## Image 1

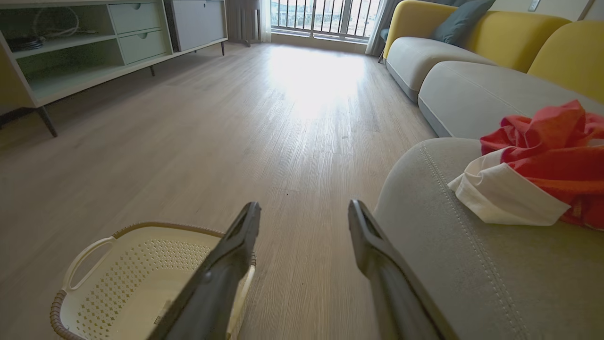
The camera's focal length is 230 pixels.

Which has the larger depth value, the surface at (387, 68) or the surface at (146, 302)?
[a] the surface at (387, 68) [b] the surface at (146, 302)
a
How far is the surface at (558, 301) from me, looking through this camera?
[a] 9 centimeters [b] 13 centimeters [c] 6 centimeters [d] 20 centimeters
d
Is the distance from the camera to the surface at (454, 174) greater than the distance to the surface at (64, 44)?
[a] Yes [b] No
b
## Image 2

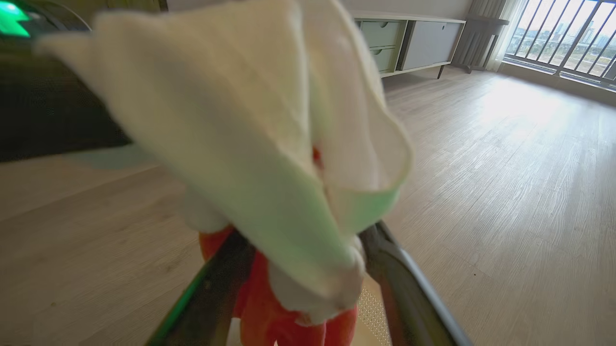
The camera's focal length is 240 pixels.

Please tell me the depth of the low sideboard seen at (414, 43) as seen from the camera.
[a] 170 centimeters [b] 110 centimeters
a
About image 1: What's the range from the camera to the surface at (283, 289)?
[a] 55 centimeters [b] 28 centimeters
a
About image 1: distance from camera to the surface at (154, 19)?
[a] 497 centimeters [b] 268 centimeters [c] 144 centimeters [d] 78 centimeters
c
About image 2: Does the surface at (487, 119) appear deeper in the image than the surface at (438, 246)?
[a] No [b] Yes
b
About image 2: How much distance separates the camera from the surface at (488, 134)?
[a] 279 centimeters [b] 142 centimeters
b
